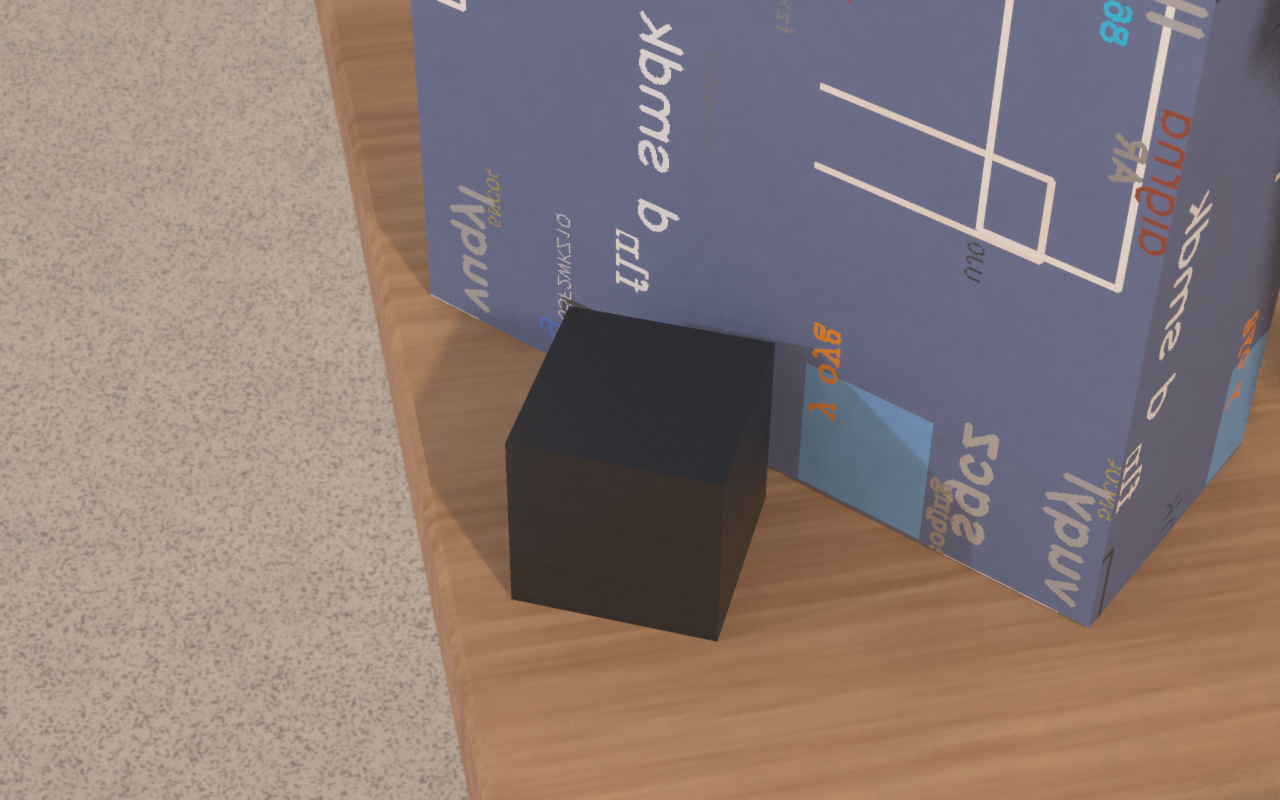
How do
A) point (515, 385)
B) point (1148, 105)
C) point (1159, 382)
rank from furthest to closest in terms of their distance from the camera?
1. point (515, 385)
2. point (1159, 382)
3. point (1148, 105)

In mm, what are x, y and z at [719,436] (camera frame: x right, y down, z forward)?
(14, 6, 396)

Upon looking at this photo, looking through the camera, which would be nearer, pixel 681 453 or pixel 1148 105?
pixel 1148 105

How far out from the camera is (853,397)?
42.0 centimetres

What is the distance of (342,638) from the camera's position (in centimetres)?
162.3

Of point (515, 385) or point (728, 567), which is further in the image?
point (515, 385)

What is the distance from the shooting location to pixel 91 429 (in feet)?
5.86

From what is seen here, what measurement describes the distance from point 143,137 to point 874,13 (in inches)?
70.51

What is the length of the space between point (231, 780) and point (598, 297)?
114.1 cm

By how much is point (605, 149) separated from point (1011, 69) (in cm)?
9.4

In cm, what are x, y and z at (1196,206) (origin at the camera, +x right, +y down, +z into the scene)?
(8.8, -3.1, 36.1)

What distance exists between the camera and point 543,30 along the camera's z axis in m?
0.42

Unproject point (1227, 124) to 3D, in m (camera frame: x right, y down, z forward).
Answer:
(0.092, -0.043, 0.357)

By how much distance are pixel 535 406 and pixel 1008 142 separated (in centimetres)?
9.5

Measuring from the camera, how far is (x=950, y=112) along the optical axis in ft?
1.21

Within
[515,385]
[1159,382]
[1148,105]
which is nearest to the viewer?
[1148,105]

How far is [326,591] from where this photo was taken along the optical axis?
1.66 metres

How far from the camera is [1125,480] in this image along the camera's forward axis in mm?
394

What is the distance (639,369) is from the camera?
409 mm

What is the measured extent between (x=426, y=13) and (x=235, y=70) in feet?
5.83

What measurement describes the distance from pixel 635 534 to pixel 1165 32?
0.13 m

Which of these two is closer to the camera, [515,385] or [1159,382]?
[1159,382]

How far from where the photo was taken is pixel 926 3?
0.36 meters
